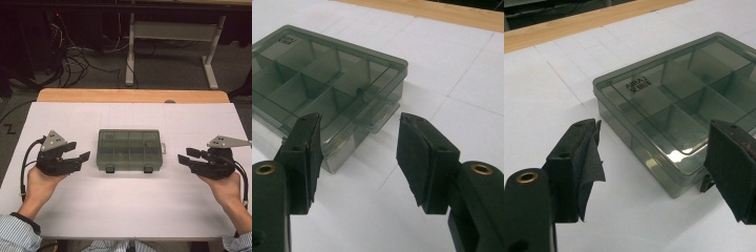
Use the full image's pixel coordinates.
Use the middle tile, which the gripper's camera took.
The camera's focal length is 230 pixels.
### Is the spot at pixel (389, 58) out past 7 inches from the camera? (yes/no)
Yes

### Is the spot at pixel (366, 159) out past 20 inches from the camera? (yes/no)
No

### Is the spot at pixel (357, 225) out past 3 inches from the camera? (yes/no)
Yes

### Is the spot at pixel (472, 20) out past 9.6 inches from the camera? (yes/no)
Yes

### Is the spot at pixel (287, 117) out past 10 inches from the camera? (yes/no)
No

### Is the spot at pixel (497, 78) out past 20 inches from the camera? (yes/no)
No

